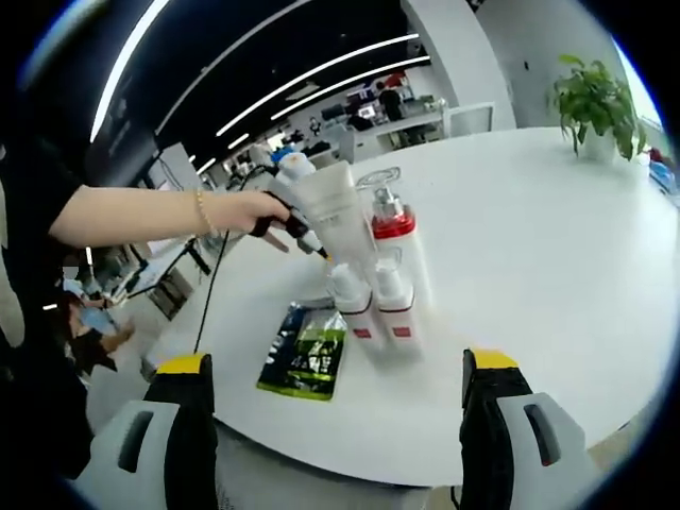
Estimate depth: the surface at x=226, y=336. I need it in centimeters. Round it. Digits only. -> 37
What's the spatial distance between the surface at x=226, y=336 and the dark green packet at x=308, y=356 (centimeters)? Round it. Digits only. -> 21
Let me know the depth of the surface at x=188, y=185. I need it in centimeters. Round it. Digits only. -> 349
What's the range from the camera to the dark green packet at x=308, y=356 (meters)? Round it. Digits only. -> 0.26
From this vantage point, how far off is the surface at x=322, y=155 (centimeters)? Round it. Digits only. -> 259
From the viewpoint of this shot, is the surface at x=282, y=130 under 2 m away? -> no
